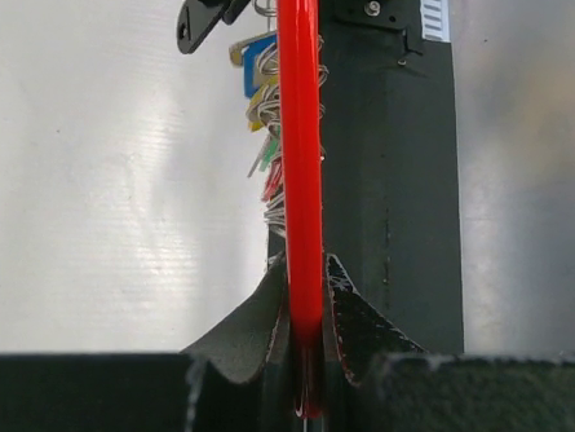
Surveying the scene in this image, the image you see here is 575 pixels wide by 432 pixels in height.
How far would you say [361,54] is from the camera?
0.439 meters

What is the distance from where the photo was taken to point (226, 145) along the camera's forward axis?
39.9 centimetres

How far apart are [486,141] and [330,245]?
182 mm

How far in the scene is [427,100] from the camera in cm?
44.6

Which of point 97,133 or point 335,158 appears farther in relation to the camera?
point 335,158

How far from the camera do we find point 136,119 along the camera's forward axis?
0.386 metres

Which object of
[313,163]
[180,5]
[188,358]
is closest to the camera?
[188,358]

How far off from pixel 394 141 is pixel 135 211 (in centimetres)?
21.9

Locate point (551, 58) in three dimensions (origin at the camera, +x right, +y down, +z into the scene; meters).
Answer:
(0.266, -0.159, 0.493)

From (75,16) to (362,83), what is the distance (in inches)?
9.23

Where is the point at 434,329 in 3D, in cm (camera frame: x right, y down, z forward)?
(11.9, 9.1, 40.5)

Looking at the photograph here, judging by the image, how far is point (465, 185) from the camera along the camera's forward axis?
0.440 m

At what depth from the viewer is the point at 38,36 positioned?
38.1 cm

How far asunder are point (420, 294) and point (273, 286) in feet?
1.043

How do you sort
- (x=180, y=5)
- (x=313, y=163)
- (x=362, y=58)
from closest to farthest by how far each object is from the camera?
(x=313, y=163)
(x=180, y=5)
(x=362, y=58)

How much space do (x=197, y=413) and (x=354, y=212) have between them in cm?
37.9

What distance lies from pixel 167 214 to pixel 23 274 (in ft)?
0.334

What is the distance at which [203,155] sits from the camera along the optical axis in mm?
393

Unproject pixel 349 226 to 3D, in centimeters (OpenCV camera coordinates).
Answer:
(5.0, 0.9, 40.8)

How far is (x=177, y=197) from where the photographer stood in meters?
0.382

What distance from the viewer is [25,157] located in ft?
1.190

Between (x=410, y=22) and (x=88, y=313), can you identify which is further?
(x=410, y=22)

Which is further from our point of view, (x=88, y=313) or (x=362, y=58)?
(x=362, y=58)
